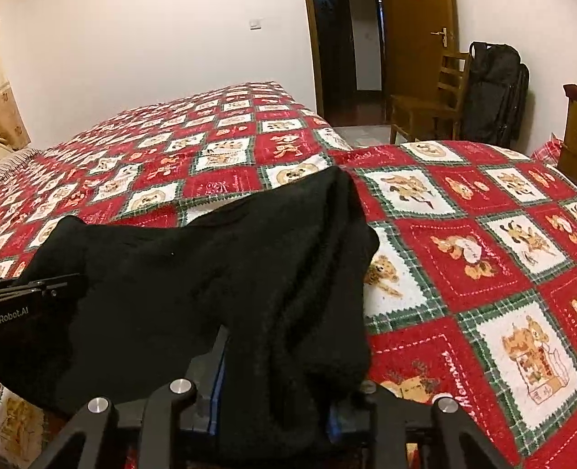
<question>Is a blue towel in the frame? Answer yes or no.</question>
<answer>no</answer>
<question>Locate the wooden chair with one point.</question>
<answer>(426, 106)</answer>
